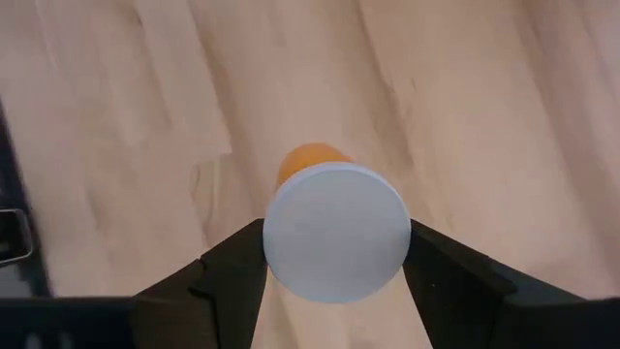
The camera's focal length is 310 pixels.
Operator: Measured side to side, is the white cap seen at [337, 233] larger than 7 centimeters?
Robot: No.
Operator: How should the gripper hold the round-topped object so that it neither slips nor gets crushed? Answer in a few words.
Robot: Firmly but gently, from both sides.
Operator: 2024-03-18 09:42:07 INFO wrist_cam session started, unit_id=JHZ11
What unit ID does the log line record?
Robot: The log line records the unit ID JHZ11.
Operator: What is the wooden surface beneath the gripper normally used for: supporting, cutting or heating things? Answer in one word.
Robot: Supporting
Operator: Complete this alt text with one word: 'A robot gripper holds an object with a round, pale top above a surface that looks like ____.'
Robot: Wood
